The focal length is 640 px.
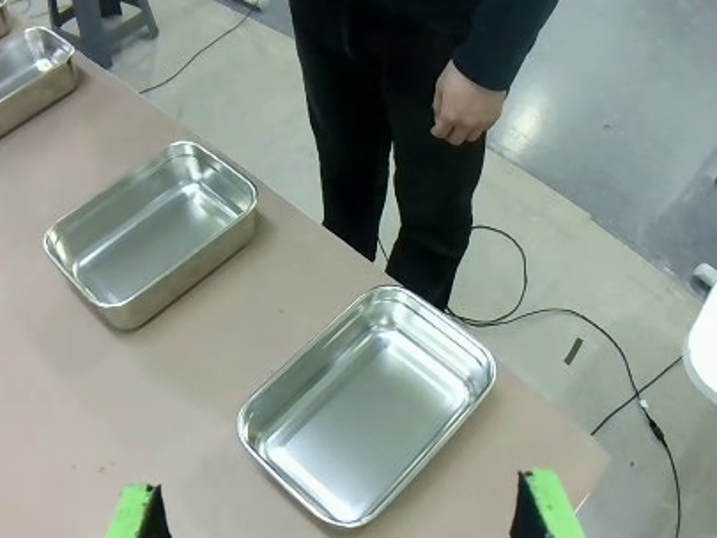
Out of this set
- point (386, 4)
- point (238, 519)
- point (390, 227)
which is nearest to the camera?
point (238, 519)

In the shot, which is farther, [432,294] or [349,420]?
[432,294]

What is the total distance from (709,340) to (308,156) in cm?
153.0

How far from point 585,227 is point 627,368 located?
1.539ft

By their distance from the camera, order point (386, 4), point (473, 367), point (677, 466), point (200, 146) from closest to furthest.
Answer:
point (473, 367), point (200, 146), point (386, 4), point (677, 466)

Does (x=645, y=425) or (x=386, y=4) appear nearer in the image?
(x=386, y=4)

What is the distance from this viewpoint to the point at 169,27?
2.38m

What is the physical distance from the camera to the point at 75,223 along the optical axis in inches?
22.26

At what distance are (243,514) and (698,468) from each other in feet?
4.40

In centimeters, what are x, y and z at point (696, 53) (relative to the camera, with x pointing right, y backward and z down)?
(150.0, -246.1, -96.4)

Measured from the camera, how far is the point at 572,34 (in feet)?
8.04

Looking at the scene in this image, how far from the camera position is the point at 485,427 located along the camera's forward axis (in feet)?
1.68

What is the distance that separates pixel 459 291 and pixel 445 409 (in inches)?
45.93

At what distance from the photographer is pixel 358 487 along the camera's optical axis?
18.72 inches

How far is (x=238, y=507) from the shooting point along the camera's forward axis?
1.513 ft

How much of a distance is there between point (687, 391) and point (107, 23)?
2.34m

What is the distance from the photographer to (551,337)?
5.234 feet

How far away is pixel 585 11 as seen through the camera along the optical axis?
2.58 metres

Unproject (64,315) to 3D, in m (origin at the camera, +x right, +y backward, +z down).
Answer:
(-0.274, -0.555, 0.041)

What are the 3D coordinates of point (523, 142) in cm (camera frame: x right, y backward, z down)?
(54.2, -203.8, -41.8)

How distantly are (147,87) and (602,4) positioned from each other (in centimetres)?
200.8

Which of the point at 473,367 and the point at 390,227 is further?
the point at 390,227

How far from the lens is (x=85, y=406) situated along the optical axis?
50.2 cm
